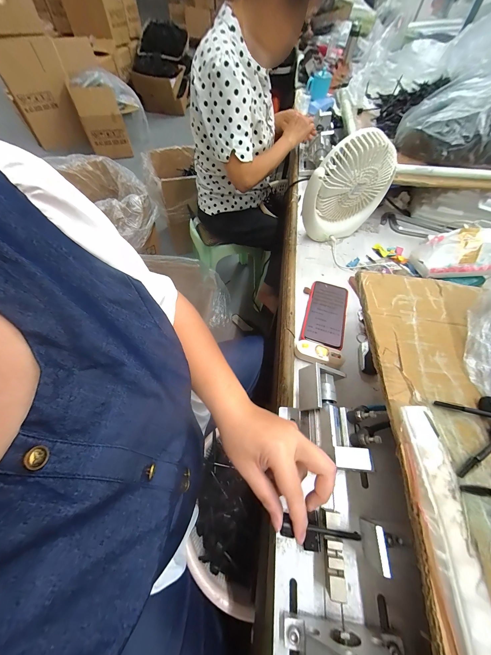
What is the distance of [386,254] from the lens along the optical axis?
1.893 feet

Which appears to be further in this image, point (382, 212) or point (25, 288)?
point (382, 212)

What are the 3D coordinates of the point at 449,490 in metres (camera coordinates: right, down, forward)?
(0.177, 0.142, 0.197)

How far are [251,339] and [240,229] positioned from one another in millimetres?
510

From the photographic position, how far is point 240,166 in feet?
2.17

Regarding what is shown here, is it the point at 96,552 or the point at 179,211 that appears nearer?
the point at 96,552

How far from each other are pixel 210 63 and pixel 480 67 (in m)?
0.60

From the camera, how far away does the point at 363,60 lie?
1.72 meters

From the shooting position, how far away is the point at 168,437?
23.6 cm

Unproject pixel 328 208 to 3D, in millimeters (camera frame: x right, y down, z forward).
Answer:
(190, -271, 536)

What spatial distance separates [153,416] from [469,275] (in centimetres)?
67.2

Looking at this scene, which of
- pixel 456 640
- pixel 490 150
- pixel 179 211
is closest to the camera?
pixel 456 640

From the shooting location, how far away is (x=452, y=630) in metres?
0.16

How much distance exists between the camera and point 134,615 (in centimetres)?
16.6

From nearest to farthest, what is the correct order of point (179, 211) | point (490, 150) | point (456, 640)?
point (456, 640), point (490, 150), point (179, 211)

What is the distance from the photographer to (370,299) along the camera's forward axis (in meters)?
0.32

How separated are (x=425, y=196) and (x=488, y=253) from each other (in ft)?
0.92

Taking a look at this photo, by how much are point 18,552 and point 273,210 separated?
1.01 metres

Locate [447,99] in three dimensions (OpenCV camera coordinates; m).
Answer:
(0.463, -0.519, 0.536)

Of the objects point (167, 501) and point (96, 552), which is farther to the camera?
point (167, 501)

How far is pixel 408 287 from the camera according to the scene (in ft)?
1.14

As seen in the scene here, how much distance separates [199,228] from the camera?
99.5 cm

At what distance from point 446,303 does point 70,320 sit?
46.0 centimetres
